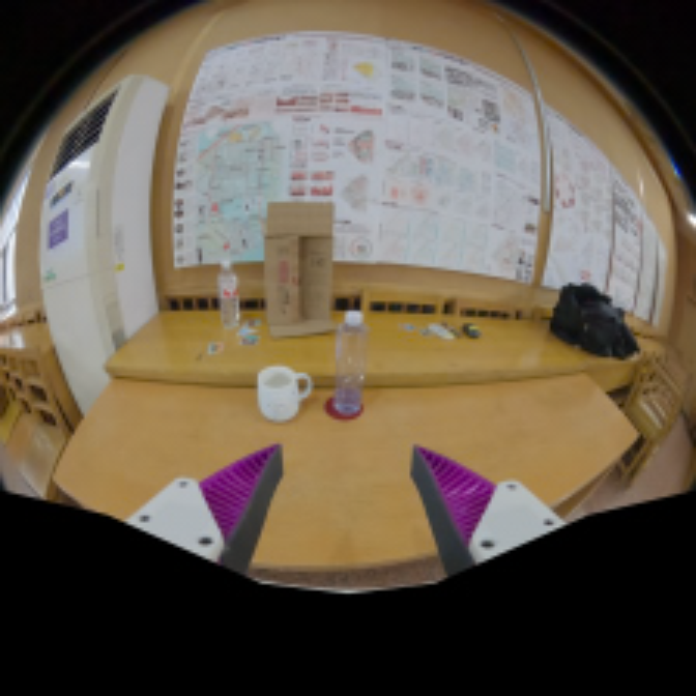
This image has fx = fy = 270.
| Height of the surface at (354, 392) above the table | 2.4 inches. |
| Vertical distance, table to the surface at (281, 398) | 3.0 inches. |
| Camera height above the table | 16.7 inches. |
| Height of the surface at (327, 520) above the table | 0.0 inches. |
